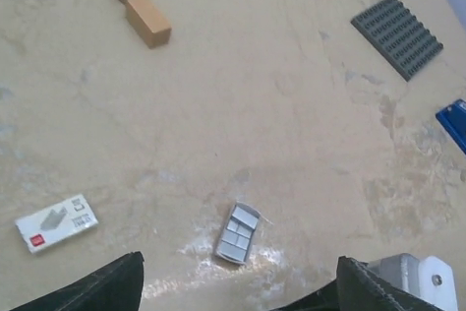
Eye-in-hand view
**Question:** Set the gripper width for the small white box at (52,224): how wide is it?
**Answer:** 2.9 centimeters.

